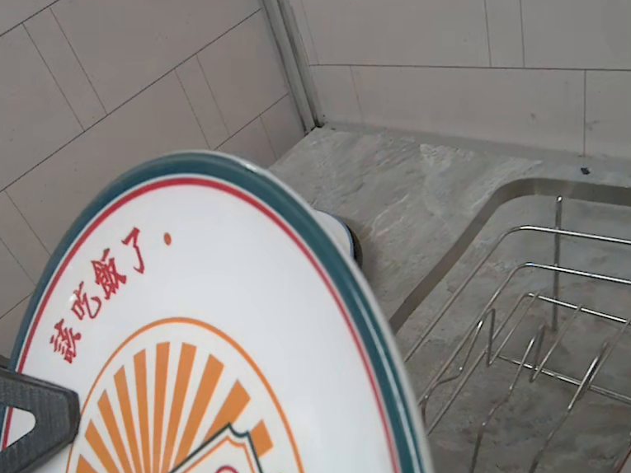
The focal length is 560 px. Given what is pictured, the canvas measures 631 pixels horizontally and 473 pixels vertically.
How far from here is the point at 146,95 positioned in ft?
2.411

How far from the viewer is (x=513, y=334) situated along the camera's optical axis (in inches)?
18.28

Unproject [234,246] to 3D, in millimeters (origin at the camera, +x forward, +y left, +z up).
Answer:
(130, 20, -3)

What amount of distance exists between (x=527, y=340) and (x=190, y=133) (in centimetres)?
52.6

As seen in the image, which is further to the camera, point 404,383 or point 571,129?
point 571,129

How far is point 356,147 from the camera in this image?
77.6 centimetres

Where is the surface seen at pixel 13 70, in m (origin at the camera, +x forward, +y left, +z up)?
(0.621, 0.355, 0.180)

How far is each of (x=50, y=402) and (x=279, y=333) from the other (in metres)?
0.108

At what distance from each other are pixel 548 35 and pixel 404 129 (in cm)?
23.0

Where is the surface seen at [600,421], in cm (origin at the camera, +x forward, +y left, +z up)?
(38.8, -18.3, -11.6)

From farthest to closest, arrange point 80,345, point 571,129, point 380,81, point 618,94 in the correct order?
point 380,81
point 571,129
point 618,94
point 80,345

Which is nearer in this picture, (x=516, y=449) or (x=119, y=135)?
(x=516, y=449)

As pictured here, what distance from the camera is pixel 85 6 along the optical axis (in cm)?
66.5

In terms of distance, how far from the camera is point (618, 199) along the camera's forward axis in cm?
38.9

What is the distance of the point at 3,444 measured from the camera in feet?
0.623

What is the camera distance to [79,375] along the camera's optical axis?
0.177 m

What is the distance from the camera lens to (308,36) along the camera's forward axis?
2.747 feet

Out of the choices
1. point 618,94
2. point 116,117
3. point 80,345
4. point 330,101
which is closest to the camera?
point 80,345

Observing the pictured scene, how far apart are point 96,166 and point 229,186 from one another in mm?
642

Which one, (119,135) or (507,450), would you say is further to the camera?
(119,135)

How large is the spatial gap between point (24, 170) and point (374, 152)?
17.38 inches

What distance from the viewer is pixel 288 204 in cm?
11.6

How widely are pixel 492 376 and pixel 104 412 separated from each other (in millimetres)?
339
